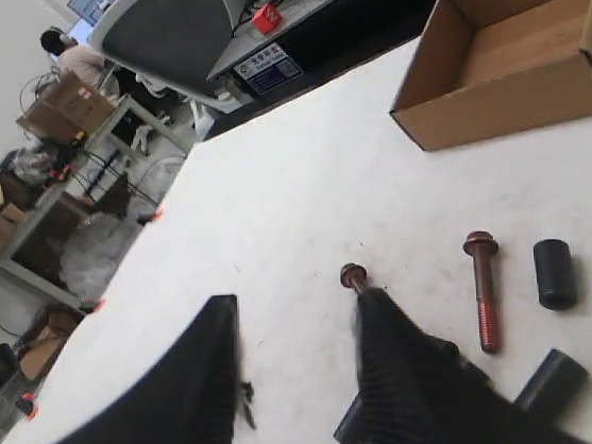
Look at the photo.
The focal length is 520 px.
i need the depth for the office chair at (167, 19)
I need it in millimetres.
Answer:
about 1141 mm
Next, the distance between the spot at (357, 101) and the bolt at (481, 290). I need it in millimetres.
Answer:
about 413 mm
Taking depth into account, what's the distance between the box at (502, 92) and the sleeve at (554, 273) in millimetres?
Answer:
about 147 mm
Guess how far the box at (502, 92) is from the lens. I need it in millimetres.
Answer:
about 369 mm
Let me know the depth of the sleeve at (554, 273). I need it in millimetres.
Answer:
about 284 mm
